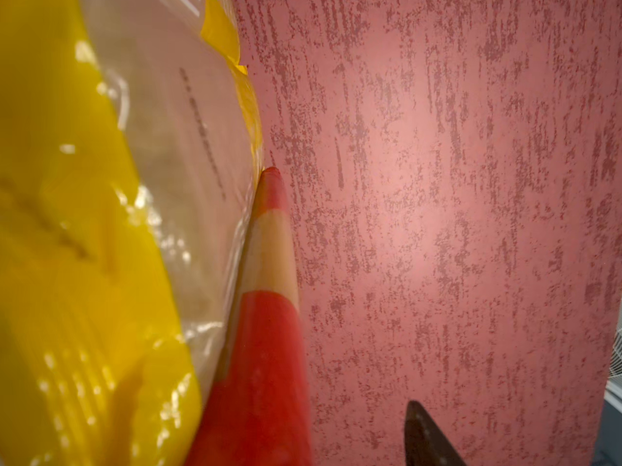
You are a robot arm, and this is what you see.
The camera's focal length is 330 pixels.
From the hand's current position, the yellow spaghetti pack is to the left.
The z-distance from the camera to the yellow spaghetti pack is 0.043 m.
